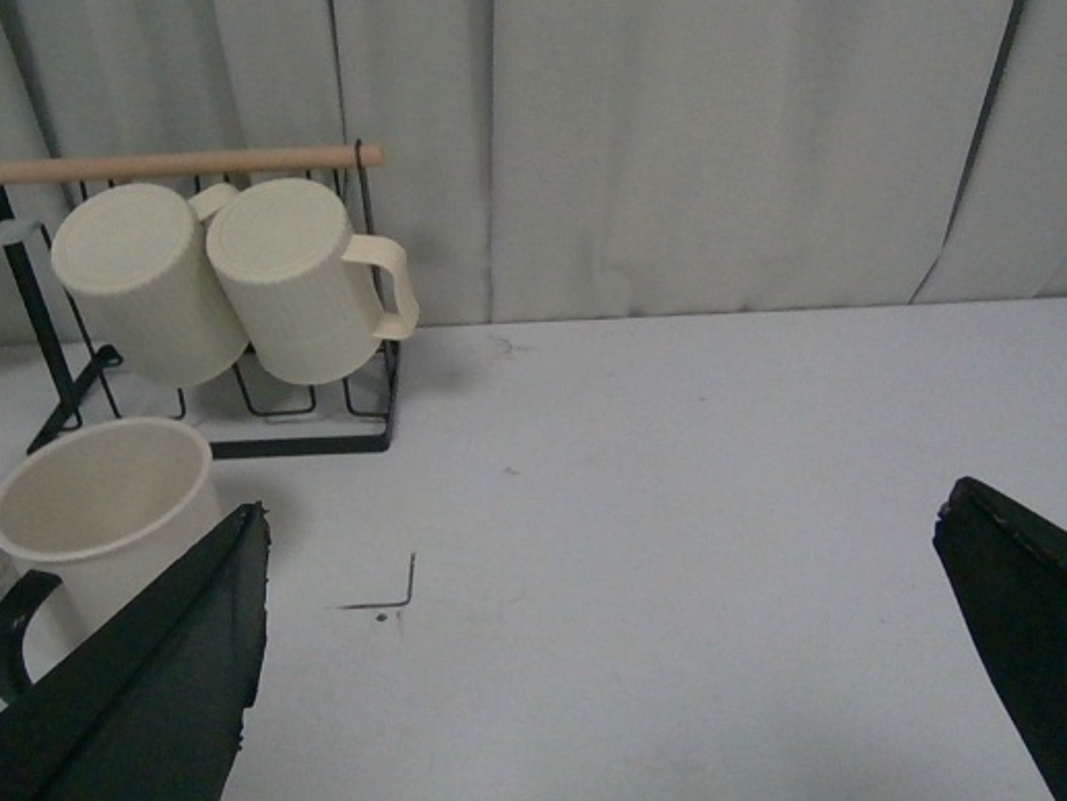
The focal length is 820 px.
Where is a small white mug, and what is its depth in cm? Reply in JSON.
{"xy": [116, 498], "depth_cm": 41.4}
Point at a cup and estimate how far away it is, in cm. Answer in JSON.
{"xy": [289, 261], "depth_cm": 41.8}
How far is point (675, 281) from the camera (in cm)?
63.3
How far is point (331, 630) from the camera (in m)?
0.403
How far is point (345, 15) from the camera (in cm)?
48.3
